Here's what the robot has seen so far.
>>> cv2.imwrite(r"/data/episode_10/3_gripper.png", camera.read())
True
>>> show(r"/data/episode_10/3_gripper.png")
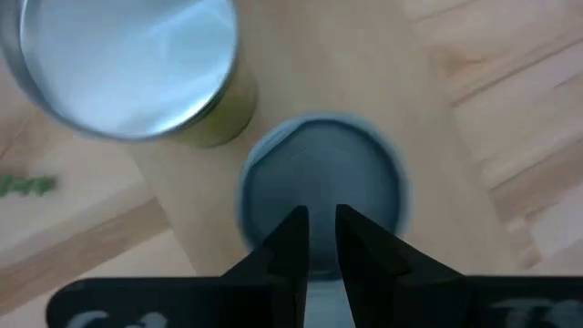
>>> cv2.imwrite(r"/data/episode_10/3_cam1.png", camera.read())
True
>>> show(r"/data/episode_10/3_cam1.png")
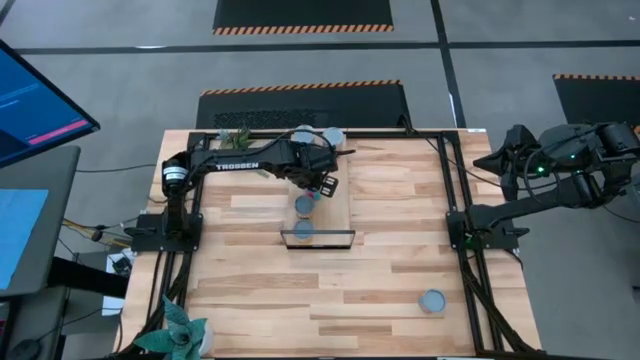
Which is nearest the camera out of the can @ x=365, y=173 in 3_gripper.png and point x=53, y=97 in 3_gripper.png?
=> Point x=53, y=97 in 3_gripper.png
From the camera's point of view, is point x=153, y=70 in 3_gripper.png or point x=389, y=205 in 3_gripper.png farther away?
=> Point x=389, y=205 in 3_gripper.png
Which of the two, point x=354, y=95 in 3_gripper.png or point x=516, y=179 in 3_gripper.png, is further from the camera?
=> Point x=516, y=179 in 3_gripper.png
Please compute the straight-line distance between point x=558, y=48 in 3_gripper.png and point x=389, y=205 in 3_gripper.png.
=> 25.4 cm
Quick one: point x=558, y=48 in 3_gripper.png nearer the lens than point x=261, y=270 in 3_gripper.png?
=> Nope
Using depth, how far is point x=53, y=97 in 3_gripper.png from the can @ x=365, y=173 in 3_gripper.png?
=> 10.8 cm
